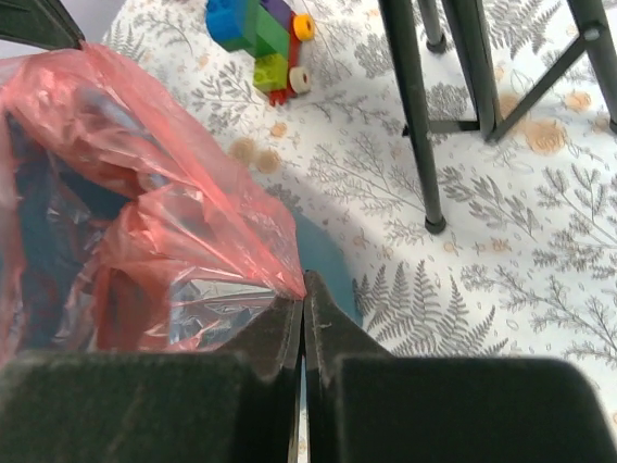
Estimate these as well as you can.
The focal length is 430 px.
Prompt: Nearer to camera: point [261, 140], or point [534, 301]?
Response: Point [534, 301].

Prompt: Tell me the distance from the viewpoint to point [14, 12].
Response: About 28.4 centimeters.

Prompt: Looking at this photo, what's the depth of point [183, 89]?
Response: About 57.6 centimeters.

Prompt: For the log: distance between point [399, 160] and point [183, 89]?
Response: About 32.7 centimeters.

